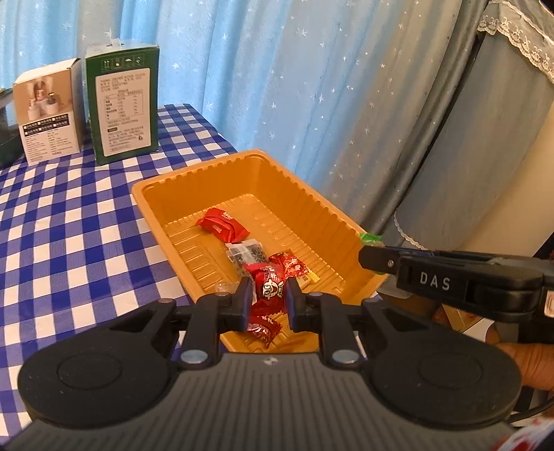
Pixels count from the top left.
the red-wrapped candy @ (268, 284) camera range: 14.2 centimeters.
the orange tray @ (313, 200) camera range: 34.4 centimeters.
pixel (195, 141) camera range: 50.8 centimeters.
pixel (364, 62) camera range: 76.9 centimeters.
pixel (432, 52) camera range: 68.2 centimeters.
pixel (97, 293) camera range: 24.0 centimeters.
